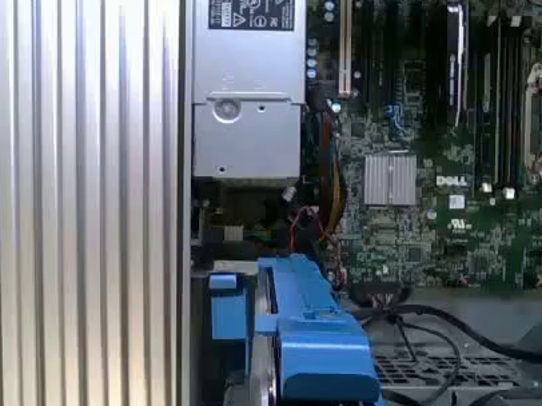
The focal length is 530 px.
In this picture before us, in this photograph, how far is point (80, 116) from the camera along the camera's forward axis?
477 mm

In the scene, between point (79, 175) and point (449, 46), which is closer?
point (449, 46)

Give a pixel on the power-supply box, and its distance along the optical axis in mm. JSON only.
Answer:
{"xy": [246, 58], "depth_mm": 315}

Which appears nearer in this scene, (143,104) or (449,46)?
(449,46)

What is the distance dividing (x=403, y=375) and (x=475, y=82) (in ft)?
0.825

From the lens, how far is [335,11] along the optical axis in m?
0.455

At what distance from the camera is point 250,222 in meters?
0.463

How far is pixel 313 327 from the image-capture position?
113mm

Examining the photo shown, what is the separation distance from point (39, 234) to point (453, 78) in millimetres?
372

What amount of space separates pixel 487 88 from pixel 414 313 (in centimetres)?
20.2

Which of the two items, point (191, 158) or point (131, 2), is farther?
point (131, 2)

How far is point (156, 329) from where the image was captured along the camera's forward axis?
0.474 metres

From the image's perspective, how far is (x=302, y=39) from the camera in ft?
1.040

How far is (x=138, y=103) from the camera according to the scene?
0.479 meters

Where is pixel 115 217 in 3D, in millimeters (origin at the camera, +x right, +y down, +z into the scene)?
(-141, 13, 476)

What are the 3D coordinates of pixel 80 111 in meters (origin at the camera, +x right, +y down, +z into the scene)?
(-0.172, -0.082, 0.477)

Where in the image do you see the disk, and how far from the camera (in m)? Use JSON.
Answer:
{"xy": [315, 362], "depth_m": 0.102}

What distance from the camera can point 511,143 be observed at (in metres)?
0.457

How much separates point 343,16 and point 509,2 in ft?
0.464
